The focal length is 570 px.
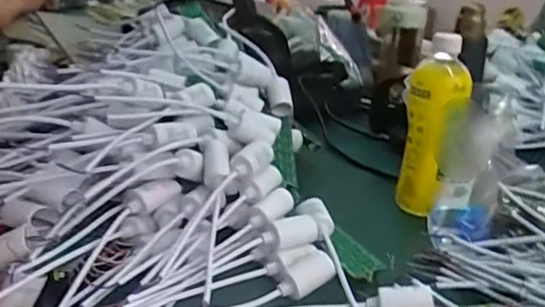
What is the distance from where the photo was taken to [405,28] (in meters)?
1.017

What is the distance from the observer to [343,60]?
3.352 ft

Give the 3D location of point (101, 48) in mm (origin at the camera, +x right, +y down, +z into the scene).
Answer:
(-259, -159, 860)

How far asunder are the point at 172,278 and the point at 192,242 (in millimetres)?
41

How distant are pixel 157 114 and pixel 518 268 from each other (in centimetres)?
37.8

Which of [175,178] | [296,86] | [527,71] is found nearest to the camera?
[175,178]

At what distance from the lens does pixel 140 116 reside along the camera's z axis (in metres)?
0.589

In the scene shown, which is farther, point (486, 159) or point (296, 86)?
point (296, 86)

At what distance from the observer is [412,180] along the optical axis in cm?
63.4

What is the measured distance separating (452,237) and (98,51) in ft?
1.935

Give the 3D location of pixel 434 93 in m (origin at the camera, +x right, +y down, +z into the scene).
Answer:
(0.167, -0.062, 0.585)

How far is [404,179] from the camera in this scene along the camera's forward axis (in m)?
0.641

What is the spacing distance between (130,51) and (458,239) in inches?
18.72

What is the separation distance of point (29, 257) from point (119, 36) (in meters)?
0.455

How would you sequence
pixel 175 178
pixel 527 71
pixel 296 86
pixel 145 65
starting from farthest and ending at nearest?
pixel 296 86
pixel 527 71
pixel 145 65
pixel 175 178

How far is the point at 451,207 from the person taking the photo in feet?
1.900

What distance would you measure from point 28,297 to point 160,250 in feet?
0.382

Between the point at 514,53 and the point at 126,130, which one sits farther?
the point at 514,53

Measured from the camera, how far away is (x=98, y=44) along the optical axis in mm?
859

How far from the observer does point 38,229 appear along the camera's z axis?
0.536 meters

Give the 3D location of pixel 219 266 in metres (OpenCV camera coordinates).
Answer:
(-0.047, 0.102, 0.514)

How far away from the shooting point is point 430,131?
611mm

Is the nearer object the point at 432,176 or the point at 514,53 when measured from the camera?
the point at 432,176
